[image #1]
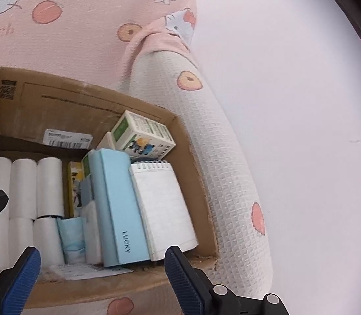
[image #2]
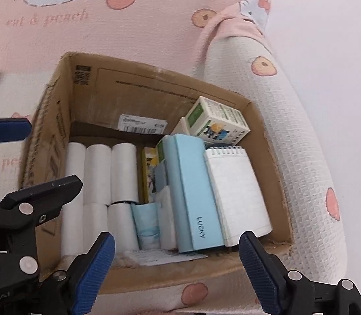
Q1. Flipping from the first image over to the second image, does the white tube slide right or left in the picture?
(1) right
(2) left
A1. (1)

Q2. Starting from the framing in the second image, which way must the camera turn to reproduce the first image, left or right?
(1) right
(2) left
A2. (1)

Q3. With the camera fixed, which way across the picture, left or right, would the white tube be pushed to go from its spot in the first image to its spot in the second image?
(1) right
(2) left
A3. (1)

